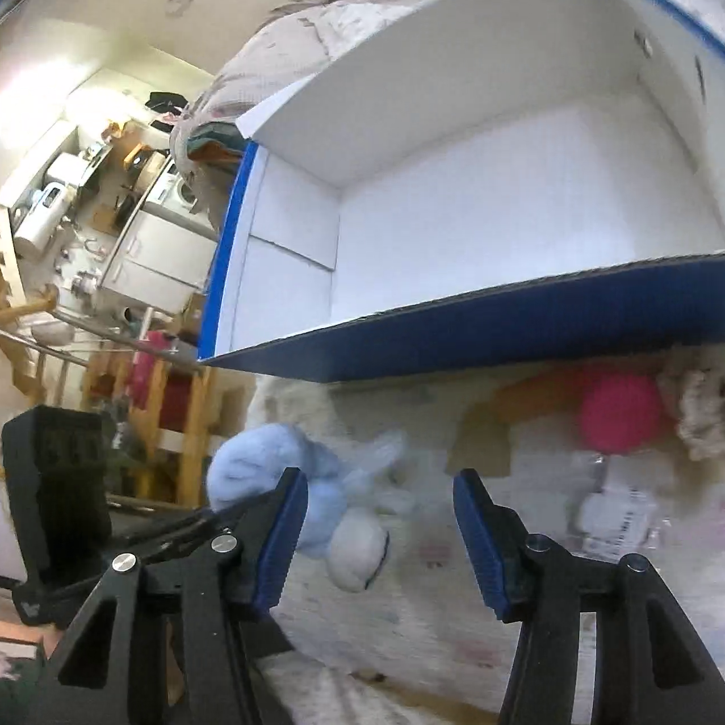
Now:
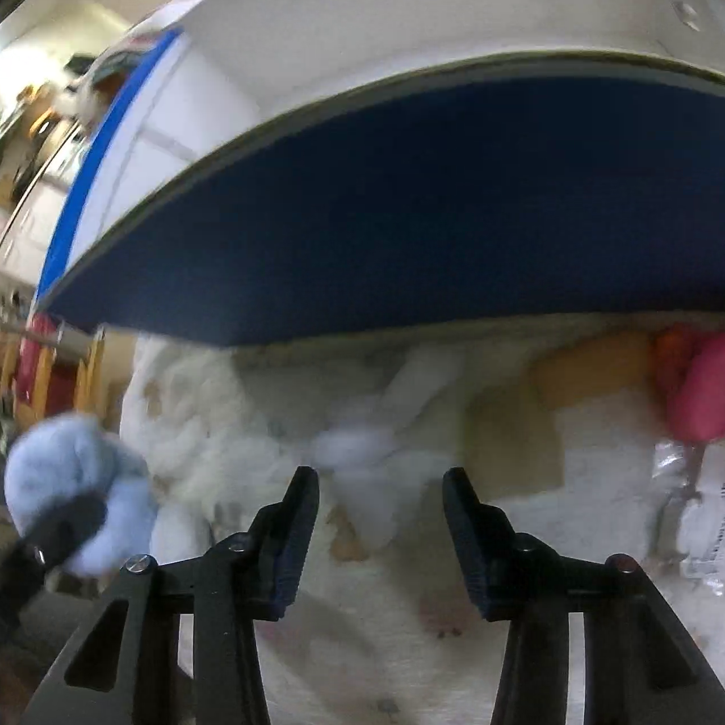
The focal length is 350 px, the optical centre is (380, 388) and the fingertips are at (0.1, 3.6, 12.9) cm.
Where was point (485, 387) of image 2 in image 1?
[470, 408]
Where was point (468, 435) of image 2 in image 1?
[457, 439]
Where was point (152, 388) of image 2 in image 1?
[271, 403]
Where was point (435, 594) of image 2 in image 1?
[429, 537]
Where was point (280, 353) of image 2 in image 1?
[355, 385]
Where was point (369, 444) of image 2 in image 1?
[403, 442]
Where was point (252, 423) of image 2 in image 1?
[337, 427]
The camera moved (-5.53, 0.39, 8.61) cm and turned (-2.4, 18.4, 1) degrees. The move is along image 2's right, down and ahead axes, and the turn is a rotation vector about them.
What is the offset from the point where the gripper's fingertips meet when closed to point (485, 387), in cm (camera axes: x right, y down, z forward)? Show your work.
Same point in image 1: (470, 408)
Lens distortion: small
Without the rotation = (470, 408) rotated by (2.4, -18.4, -1) degrees = (356, 392)
Shift in x = 356 - 485 = -129 px
Pixels from centre = 356 - 380 = -24 px
Depth = (focal length · move right - pixels from centre · move ahead) / shift = (350 · (-5.53) - (-24) · 8.61) / (-129) = (-1935.5 - (-206.64)) / (-129) = -1728.86 / (-129) = 13.4 cm
Right of the camera ≈ 4.2 cm
Down from the camera ≈ -0.1 cm
From the fingertips = (right, down, depth) - fingertips = (4.2, -0.1, 13.4) - (0.1, 3.6, 12.9) = (4.1, -3.7, 0.5) cm
Would the fingertips close on that exact spot? no
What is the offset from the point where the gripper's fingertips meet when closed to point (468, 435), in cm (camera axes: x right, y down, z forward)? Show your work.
Same point in image 1: (457, 439)
Lens distortion: small
Without the rotation = (457, 439) rotated by (2.4, -18.4, -1) degrees = (344, 423)
Shift in x = 344 - 468 = -124 px
Pixels from centre = 344 - 380 = -36 px
Depth = (focal length · move right - pixels from centre · move ahead) / shift = (350 · (-5.53) - (-36) · 8.61) / (-124) = (-1935.5 - (-309.96)) / (-124) = -1625.54 / (-124) = 13.1 cm
Right of the camera = (x - centre x) · depth / focal length = (468 - 380) · 13.1 / 350 = 3.3 cm
Down from the camera = (y - centre y) · depth / focal length = (435 - 388) · 13.1 / 350 = 1.8 cm
From the fingertips = (right, down, depth) - fingertips = (3.3, 1.8, 13.1) - (0.1, 3.6, 12.9) = (3.2, -1.8, 0.2) cm
Would the fingertips close on that exact spot? maybe
